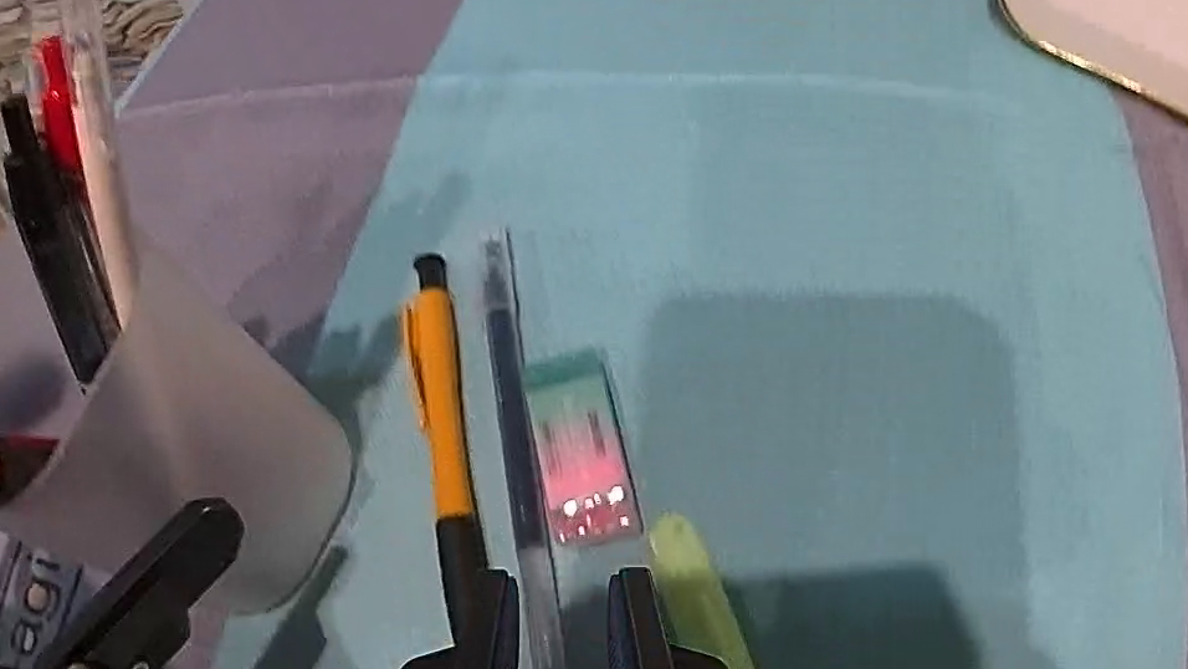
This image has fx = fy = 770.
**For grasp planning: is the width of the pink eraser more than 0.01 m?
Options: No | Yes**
Yes

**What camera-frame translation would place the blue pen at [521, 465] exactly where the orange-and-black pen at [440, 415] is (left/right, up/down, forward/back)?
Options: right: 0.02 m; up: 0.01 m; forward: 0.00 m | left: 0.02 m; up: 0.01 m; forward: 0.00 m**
left: 0.02 m; up: 0.01 m; forward: 0.00 m

